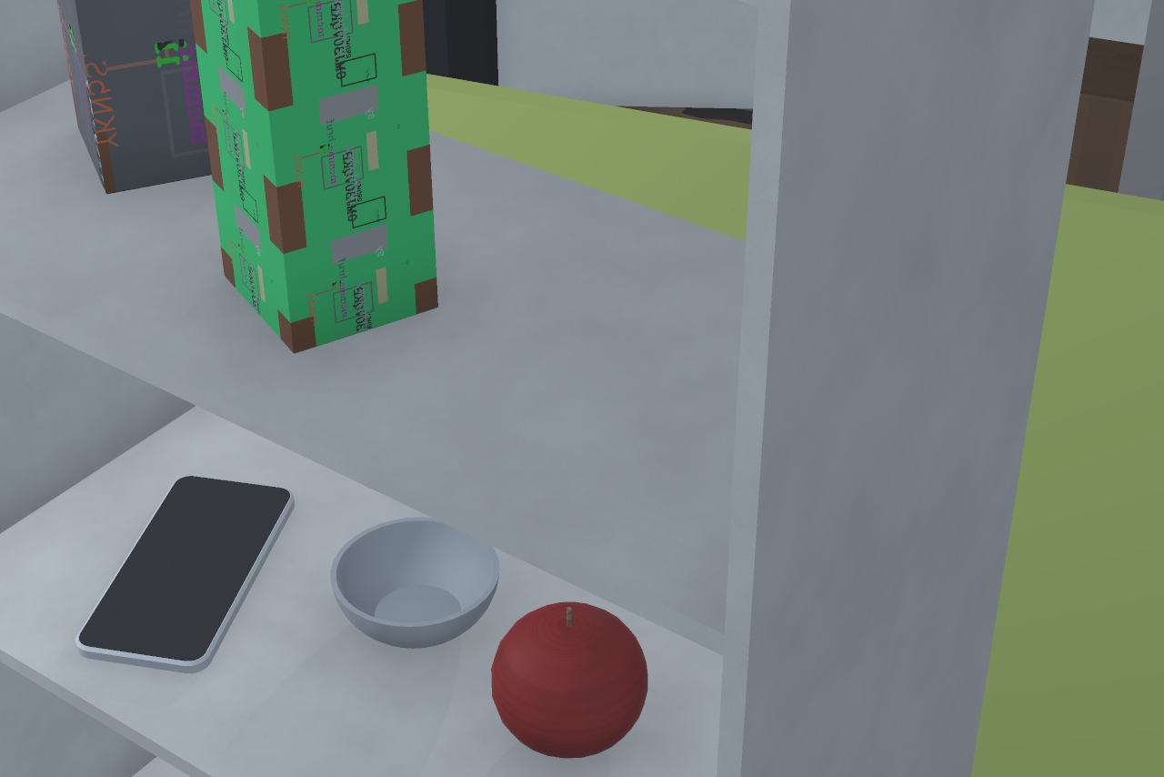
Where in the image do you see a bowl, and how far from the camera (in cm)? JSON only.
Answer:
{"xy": [414, 581], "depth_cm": 103.6}

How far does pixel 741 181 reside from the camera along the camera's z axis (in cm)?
133.9

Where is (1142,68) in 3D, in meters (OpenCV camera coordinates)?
(0.646, -0.368, 2.240)

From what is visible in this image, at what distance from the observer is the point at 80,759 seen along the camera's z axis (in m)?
1.202

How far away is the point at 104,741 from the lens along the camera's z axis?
1215 mm

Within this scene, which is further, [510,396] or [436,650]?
[436,650]

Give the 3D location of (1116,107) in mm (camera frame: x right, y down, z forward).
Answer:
(792, -416, 2885)

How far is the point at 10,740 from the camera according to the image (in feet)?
3.750

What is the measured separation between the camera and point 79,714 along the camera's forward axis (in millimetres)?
1187

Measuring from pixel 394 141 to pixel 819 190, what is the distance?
246mm

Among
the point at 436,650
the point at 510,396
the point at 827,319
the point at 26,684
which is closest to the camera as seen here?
the point at 827,319

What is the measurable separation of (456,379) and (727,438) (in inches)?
4.48

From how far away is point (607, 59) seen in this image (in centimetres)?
384.9

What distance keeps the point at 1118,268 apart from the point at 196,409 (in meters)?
0.598

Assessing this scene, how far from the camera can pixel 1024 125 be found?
2.296 feet

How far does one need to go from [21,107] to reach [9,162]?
0.058m

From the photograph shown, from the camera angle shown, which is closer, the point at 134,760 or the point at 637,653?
the point at 637,653

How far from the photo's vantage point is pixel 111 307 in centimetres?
82.7
